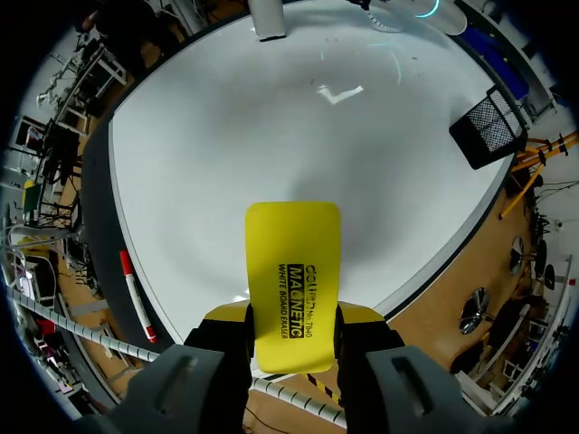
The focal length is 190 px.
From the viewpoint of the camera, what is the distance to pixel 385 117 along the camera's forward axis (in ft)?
0.613

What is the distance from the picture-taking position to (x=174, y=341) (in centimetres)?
19.0

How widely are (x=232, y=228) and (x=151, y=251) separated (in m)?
0.128

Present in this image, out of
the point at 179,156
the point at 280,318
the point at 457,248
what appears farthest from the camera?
the point at 179,156

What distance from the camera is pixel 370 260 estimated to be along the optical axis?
0.177 m

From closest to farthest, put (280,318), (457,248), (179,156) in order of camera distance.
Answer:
(280,318) → (457,248) → (179,156)

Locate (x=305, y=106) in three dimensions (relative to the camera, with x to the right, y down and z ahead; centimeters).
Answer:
(1.3, -13.5, 19.5)

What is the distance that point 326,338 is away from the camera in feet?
0.332

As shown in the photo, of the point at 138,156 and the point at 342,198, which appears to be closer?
the point at 342,198

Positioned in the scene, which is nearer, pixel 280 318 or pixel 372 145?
pixel 280 318

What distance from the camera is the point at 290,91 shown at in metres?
0.199

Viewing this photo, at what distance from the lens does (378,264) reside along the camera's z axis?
17.6 centimetres

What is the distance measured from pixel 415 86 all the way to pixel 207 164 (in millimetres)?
312

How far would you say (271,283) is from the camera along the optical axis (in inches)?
3.99

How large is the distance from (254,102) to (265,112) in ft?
0.081

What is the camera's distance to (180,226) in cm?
19.5

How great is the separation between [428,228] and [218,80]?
0.343m

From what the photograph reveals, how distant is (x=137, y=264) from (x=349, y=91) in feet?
1.214

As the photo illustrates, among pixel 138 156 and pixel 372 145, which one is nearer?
pixel 372 145

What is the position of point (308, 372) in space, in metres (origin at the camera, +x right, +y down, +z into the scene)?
(0.009, 0.103, 0.100)

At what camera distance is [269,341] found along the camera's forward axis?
0.332 feet

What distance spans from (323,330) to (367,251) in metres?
0.101

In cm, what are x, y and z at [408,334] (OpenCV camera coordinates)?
(71.0, 70.4, 87.9)
